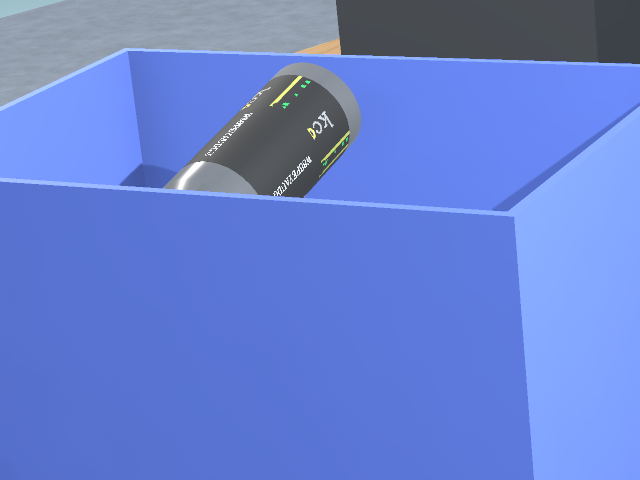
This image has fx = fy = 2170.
How far is the surface at column 464, row 198 from me, looking through this camera? Answer: 1.286 metres.
Say whether the surface at column 557, row 337 sits closer to the lens than the surface at column 3, row 86 does. Answer: Yes.
Which one is closer up, the surface at column 563, row 81 or the surface at column 578, row 395? Answer: The surface at column 578, row 395.
The surface at column 164, row 377 is how far from the camera? Answer: 1.109 metres.
What's the depth to the surface at column 548, row 303? Answer: 1.023 metres.
Let me check the distance from the surface at column 3, row 86 to the surface at column 464, row 198. Answer: 4.542 metres.
